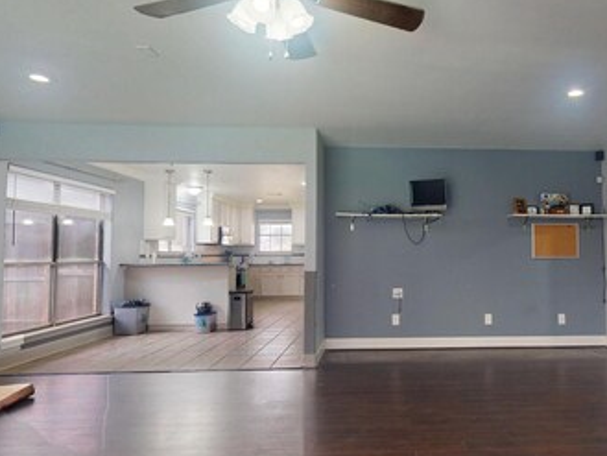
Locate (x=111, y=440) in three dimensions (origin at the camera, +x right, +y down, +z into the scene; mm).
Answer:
(-1169, 1358, 3248)

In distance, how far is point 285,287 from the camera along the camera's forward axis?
11987 mm

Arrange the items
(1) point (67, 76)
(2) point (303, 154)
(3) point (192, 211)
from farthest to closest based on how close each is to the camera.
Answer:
1. (3) point (192, 211)
2. (2) point (303, 154)
3. (1) point (67, 76)

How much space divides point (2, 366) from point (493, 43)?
5622mm

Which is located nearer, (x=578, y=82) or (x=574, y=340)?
(x=578, y=82)

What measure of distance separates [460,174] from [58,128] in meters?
4.43

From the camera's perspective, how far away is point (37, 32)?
319cm

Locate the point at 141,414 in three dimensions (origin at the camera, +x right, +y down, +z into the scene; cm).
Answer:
(-114, 138, 371)

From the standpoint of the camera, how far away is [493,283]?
5391 mm

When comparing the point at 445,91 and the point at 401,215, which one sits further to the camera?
the point at 401,215

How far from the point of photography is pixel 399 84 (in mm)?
3549

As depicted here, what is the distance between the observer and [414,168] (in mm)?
5600

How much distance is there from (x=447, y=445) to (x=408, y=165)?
12.0 ft

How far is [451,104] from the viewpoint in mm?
3935

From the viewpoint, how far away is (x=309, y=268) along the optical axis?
493cm

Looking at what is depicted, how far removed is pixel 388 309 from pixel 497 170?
2.24 meters

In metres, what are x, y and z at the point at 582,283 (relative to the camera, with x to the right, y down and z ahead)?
(3.53, 0.71, 5.20)

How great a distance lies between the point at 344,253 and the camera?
572cm

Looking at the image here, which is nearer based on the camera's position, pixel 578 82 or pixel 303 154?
pixel 578 82

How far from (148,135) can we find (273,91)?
1877mm

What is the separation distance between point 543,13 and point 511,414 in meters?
2.69

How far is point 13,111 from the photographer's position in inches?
198

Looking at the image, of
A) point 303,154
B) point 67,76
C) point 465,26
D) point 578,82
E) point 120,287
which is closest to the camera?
point 465,26
